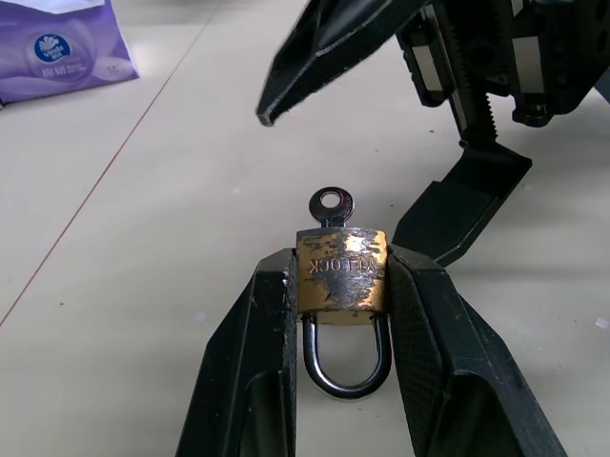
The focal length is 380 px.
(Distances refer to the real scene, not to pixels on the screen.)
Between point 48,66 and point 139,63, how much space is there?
90mm

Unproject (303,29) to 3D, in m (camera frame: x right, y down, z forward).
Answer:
(0.000, -0.041, 0.075)

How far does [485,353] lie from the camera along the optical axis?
0.199ft

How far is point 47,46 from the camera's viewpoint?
0.31m

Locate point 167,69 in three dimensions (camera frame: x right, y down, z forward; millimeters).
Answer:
(-140, -162, 376)

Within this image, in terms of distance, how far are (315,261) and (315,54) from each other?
4.6cm

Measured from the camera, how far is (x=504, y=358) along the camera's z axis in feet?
0.20

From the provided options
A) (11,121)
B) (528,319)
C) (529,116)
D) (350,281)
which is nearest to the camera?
(350,281)

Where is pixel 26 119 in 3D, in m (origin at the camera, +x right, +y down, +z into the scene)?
(-0.244, -0.097, 0.323)

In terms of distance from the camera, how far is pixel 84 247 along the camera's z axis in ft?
0.71

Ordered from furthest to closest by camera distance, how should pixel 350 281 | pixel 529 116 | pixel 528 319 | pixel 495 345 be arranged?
pixel 528 319 → pixel 529 116 → pixel 350 281 → pixel 495 345

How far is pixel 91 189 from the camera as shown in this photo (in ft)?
0.83

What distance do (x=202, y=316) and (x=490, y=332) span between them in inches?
5.49

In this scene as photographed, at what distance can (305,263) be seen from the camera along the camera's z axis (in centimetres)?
9.3

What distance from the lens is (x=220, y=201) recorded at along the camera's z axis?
0.23 m

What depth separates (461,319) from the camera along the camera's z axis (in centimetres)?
6.5

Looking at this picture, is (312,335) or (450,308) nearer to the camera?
(450,308)

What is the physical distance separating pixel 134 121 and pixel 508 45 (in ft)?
0.95

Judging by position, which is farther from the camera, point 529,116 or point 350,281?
point 529,116

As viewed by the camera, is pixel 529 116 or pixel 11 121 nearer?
pixel 529 116

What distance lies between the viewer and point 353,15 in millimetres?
70

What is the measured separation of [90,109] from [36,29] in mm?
69
